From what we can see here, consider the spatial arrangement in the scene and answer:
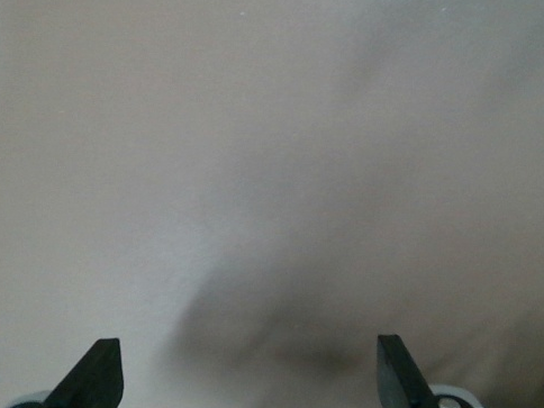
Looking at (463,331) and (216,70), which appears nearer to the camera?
(216,70)

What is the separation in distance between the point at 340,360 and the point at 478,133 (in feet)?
0.675

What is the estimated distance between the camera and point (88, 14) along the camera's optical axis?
0.995 ft

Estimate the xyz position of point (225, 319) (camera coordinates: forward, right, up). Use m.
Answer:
(0.365, -0.039, -0.096)

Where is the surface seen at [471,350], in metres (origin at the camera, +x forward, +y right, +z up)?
(0.334, 0.153, -0.112)

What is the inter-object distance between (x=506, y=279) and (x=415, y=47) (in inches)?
6.95

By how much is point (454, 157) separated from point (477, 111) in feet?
0.108

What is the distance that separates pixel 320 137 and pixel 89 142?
179mm

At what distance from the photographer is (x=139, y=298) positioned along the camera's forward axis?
375mm

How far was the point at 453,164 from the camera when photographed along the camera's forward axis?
0.292 m

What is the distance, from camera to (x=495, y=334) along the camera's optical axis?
327 millimetres

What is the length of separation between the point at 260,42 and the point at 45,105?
17.5 cm

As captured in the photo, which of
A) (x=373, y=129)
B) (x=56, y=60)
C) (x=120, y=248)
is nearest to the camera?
(x=373, y=129)

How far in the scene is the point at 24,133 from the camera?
0.344 m

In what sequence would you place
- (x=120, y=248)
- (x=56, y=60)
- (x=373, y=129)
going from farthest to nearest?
1. (x=120, y=248)
2. (x=56, y=60)
3. (x=373, y=129)

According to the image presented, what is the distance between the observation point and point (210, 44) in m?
0.295

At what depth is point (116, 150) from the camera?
334mm

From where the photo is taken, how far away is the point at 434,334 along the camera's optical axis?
0.336 metres

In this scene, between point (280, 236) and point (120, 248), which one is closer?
point (280, 236)

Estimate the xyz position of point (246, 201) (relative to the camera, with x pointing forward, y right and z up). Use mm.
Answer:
(328, -19, 2)

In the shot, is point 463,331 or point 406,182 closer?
point 406,182

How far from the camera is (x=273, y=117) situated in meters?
0.304

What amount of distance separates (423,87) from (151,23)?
0.624ft
